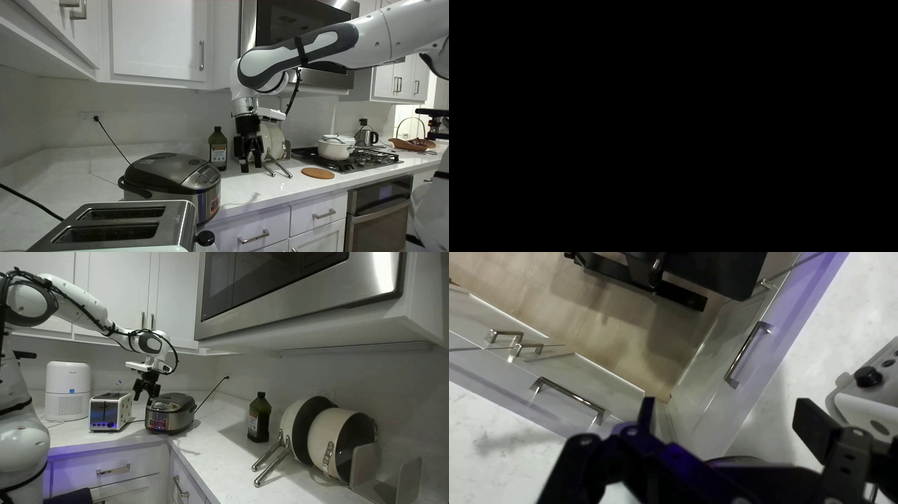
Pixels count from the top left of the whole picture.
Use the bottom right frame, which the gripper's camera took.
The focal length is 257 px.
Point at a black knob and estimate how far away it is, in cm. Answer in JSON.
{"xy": [868, 377], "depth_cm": 32.3}
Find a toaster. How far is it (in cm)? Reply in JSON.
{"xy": [863, 407], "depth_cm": 31.3}
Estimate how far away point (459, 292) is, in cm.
97.6
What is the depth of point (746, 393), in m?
0.449
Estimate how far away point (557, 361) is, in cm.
80.2
